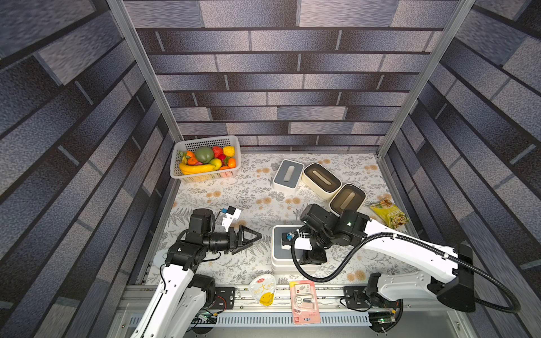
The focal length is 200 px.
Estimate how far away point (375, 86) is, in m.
0.966
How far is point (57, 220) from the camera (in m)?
0.523
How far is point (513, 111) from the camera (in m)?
0.572
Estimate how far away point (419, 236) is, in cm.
95.7
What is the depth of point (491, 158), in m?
0.630
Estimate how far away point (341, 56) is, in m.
0.868
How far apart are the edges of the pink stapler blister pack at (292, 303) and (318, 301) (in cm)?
9.6
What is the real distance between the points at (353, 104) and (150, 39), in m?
0.941
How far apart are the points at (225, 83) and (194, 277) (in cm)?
81.0
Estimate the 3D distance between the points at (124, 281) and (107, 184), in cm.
38.1
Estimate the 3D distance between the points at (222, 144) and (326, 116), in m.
0.607
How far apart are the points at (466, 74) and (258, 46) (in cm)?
76.3
